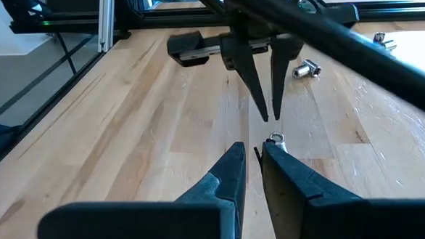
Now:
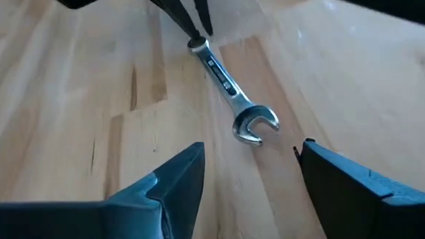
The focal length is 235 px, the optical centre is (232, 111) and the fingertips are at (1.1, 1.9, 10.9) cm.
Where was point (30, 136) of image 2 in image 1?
[142, 178]
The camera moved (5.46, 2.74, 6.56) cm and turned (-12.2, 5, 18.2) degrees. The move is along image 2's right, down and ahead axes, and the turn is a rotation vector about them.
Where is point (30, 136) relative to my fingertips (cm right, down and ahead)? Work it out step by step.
Match in image 1: (142, 178)
Lens distortion: small
Corrected for the turn = (142, 178) rotated by (12.2, -5, -18.2) degrees = (141, 156)
Shift in x = 141 − 30 = 111 px
Pixels from centre = 141 − 232 = -91 px
Depth = (focal length × move right − pixels from centre × move ahead) ÷ shift = (235 × 5.46 − (-91) × 6.56) ÷ 111 = (1283.1 − (-596.96)) ÷ 111 = 1880.06 ÷ 111 = 16.9 cm
Right of the camera ≈ -14.7 cm
Down from the camera ≈ 1.8 cm
From the fingertips = (right, down, depth) − fingertips = (-14.7, 1.8, 16.9) − (1.1, 1.9, 10.9) = (-15.8, -0.1, 6.0) cm
Between the fingers? no
